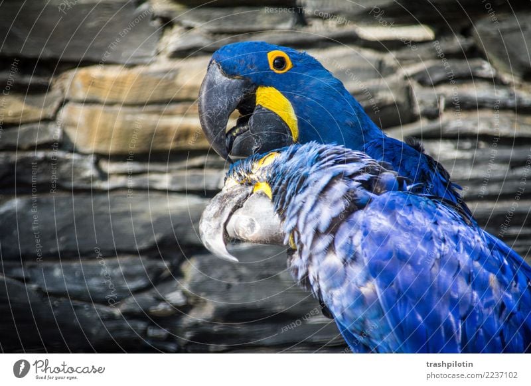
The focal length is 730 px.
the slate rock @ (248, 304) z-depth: 90.5 centimeters
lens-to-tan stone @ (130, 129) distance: 90.5 centimeters
